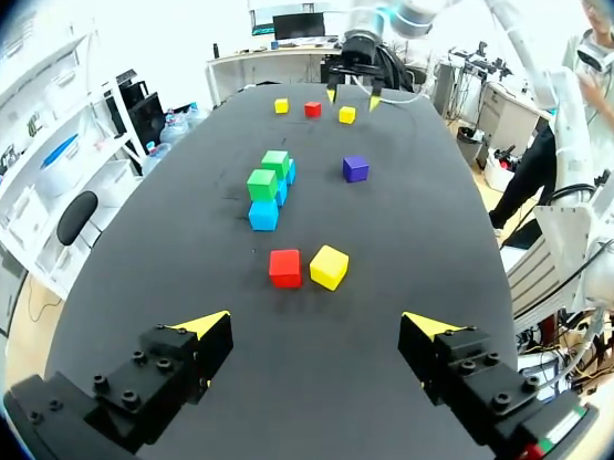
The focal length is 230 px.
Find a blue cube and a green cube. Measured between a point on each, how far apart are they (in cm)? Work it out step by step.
Blue cube: at (263, 215), depth ≈ 28.1 cm
Green cube: at (263, 180), depth ≈ 27.5 cm
Gap in the image plane ≈ 4.2 cm
Depth gap = 28.1 - 27.5 = 0.6 cm
Distance = sqrt(gap in the image plane^2 + depth gap^2) = sqrt(4.2^2 + 0.6^2) = 4.2 cm
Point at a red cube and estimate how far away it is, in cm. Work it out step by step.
Position in the image: (285, 269)
Opposite edges: (285, 250), (285, 286)
Size in pixels = 286 - 250 = 36 px
Physical size ≈ 3.9 cm
Distance from the camera = focal length * physical size / size in pixels = 230 * 3.9 / 36 = 24.9 cm
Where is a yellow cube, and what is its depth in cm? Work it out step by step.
Position in the image: (328, 267)
Opposite edges: (320, 283), (337, 250)
Size in pixels = sqrt((337 - 320)^2 + (283 - 250)^2) = 37 px
Physical size ≈ 4.0 cm
Distance from the camera = focal length * physical size / size in pixels = 230 * 4.0 / 37 = 24.9 cm
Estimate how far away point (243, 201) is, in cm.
34.0
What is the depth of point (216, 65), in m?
2.29
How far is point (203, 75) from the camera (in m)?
2.15
